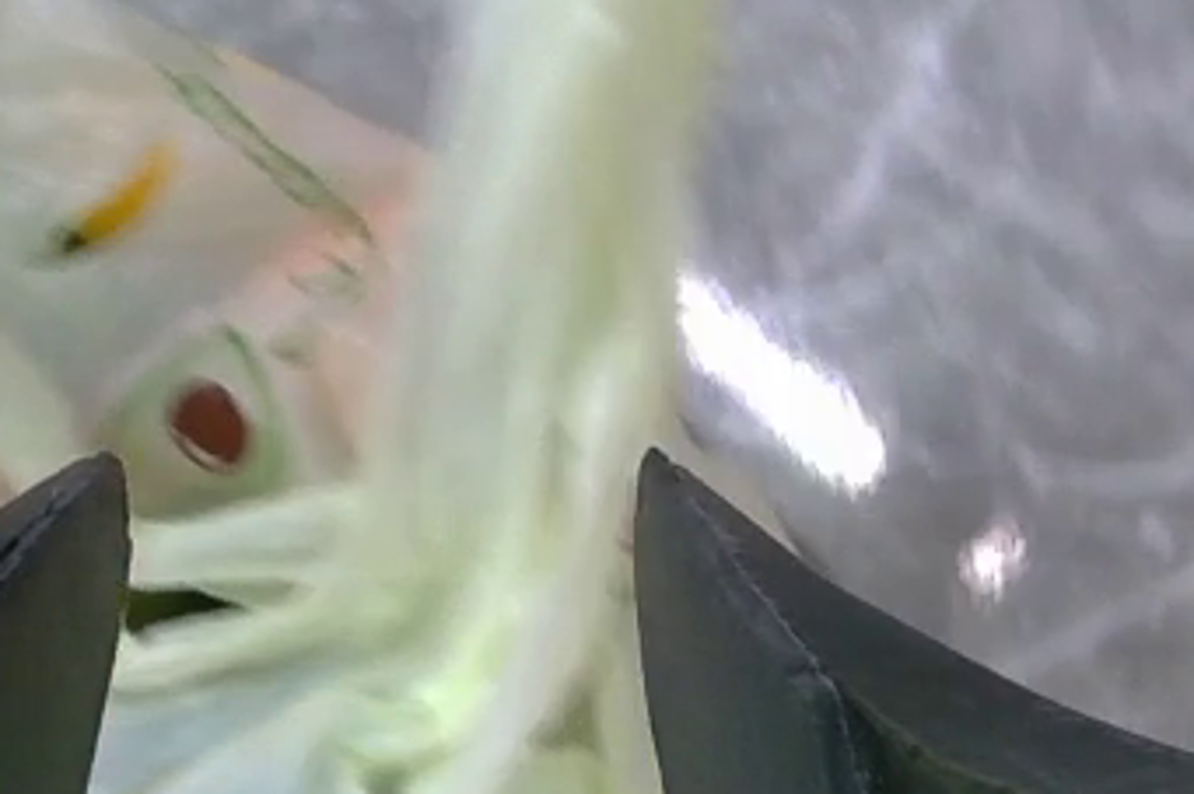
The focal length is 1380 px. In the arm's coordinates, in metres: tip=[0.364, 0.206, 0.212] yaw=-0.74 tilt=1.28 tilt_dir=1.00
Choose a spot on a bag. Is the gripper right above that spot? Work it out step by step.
Bag: pixel (12, 225)
Where the gripper would land: (842, 683)
Error right in the image ≈ -0.157 m
Error up in the image ≈ 0.102 m
Image right, in the arm's axes = (cos(yaw), sin(yaw)) = (cos(-0.74), sin(-0.74)) = (0.738, -0.674)
Image up, in the arm's axes = (-sin(yaw), cos(yaw)) = (0.674, 0.738)
Move = error right * image right + error up * image up = -0.157 * (0.738, -0.674) + 0.102 * (0.674, 0.738) = (-0.047, 0.181) m
Target = tip + move = (0.364, 0.206) + (-0.047, 0.181) = (0.317, 0.387) m
Distance to move = sqrt((-0.047)^2 + 0.181^2) = 0.187 m
Lined up (within 0.02 m)? 0.187 >= 0.02, so no
